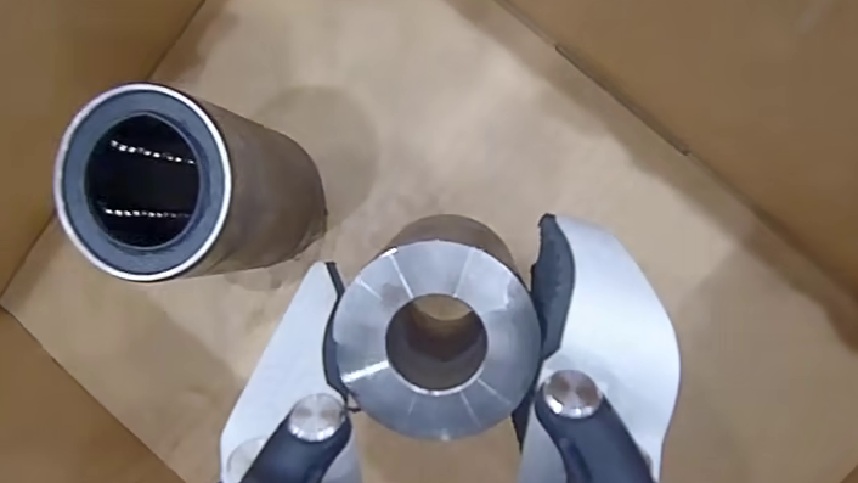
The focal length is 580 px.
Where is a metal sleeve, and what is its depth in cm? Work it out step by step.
Location: (378, 372)
Opposite edges: (406, 434), (466, 245)
Size in the image = √((466 - 406)² + (434 - 245)²) = 198 px
True size ≈ 3.6 cm
Depth = focal length × true size / size in the image = 580 × 3.6 / 198 = 10.5 cm
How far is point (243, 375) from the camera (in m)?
0.220
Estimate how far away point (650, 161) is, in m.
0.194
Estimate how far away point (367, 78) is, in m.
0.208
